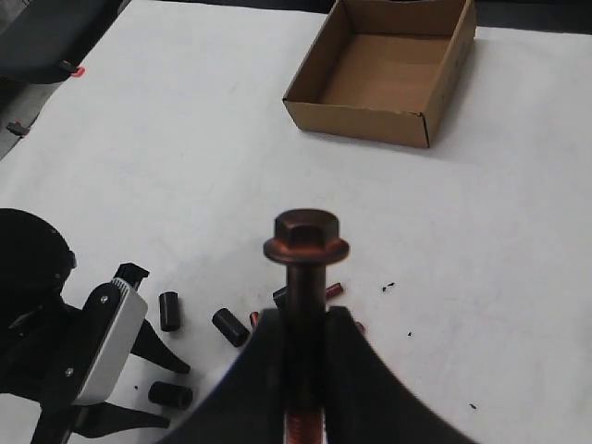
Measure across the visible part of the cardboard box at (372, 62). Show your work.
True size ≈ 15.7 cm
Opposite edges: (308, 53), (458, 75)
Size in the image = √((458 − 308)² + (75 − 53)²) = 152 px
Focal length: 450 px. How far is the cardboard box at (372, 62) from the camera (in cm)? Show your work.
Distance = focal length × true size / size in the image = 450 × 15.7 / 152 = 46.5 cm
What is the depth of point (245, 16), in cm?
65.0
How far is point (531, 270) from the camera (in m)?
0.354
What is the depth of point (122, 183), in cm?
55.9
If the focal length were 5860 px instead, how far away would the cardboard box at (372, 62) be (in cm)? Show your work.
Distance = focal length × true size / size in the image = 5860 × 15.7 / 152 = 605.3 cm
